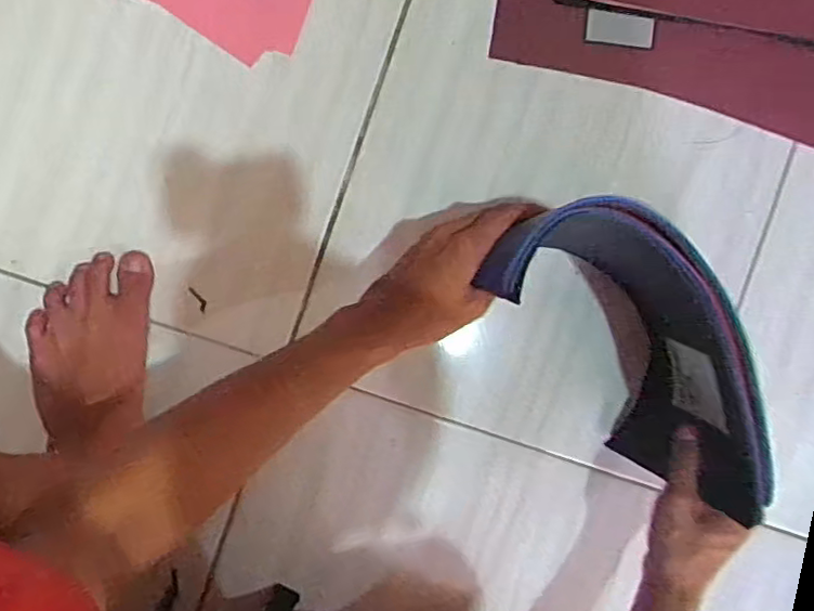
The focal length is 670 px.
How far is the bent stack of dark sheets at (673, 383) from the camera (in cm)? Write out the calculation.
Opposite edges: (514, 224), (761, 520)
Physical span ≈ 29.1 cm
Apparent span = sqrt((761 - 514)^2 + (520 - 224)^2) = 386 px
Distance from the camera = focal length * physical span / apparent span = 670 * 29.1 / 386 = 50.5 cm
